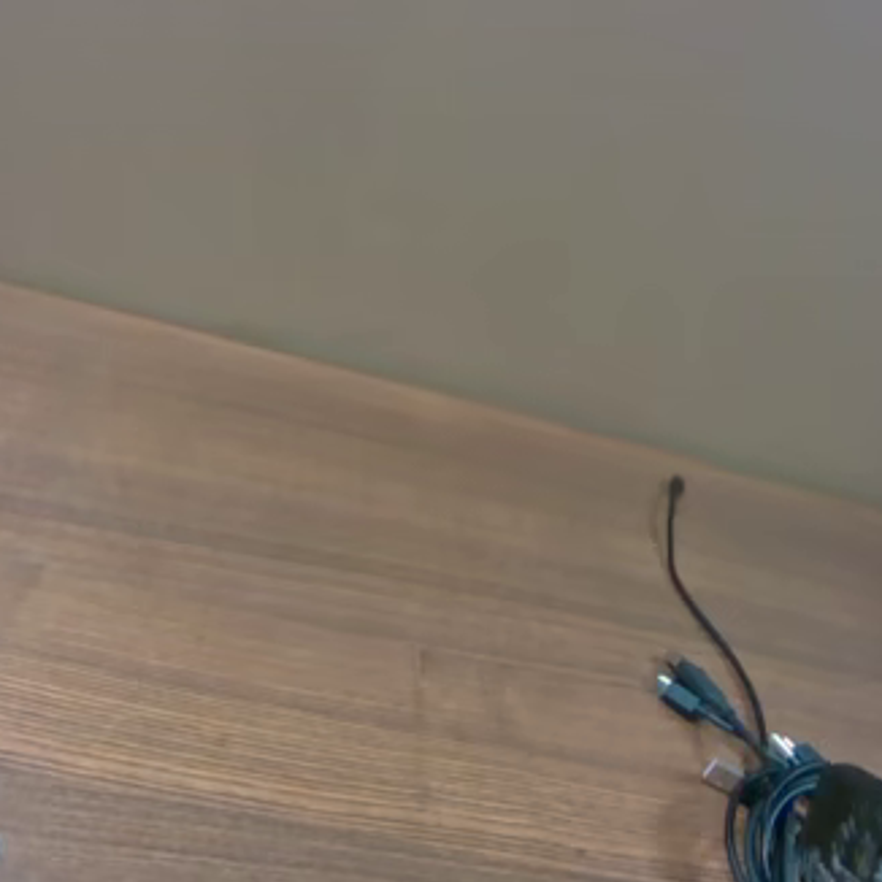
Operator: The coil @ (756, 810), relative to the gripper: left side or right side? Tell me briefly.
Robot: Right.
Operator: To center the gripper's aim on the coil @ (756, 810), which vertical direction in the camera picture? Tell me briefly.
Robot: Down.
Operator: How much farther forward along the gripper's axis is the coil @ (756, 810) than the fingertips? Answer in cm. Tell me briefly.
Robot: Roughly 18.2 centimeters.
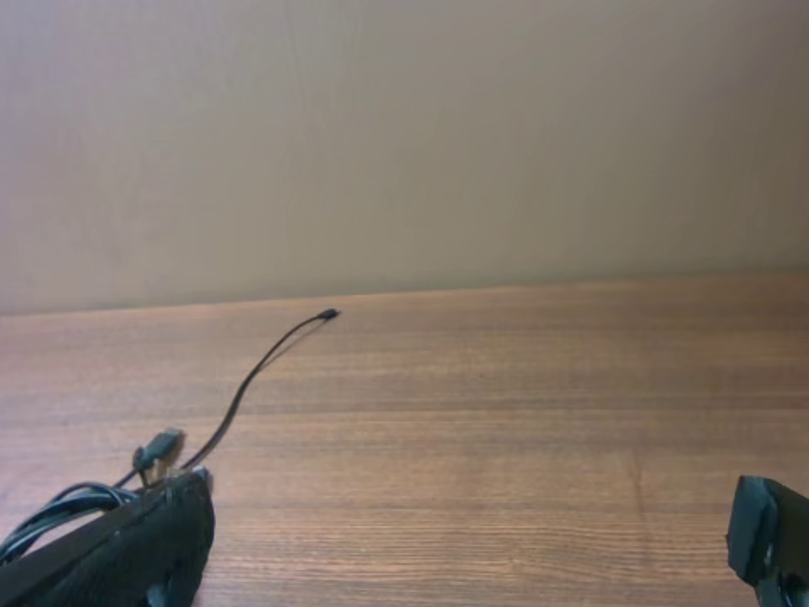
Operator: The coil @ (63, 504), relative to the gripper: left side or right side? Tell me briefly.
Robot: Left.
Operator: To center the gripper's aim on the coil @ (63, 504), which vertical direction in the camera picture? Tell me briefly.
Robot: Down.
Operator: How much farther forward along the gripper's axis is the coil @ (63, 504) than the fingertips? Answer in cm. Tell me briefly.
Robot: Roughly 17.3 centimeters.
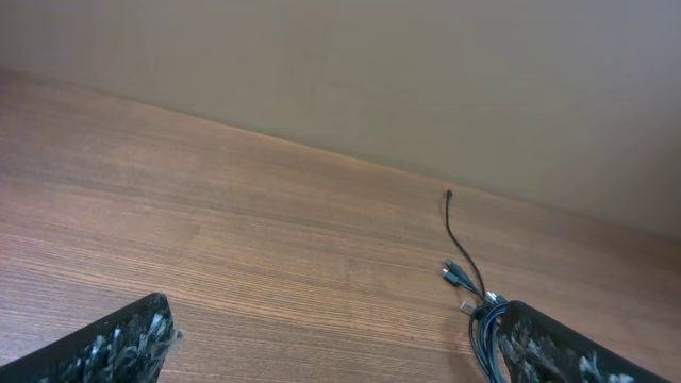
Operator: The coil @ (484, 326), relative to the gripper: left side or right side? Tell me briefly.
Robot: Right.
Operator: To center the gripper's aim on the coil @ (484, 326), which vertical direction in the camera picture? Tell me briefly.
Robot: Down.
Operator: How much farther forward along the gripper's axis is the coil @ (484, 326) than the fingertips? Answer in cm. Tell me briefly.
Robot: Roughly 16.4 centimeters.
